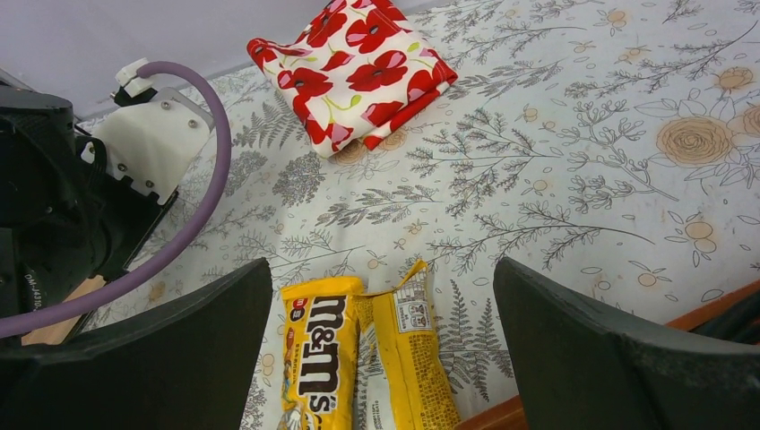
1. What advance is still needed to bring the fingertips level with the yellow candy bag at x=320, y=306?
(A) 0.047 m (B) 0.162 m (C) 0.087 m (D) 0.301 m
(A)
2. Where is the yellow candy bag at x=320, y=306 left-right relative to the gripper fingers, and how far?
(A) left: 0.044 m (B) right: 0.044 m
(A)
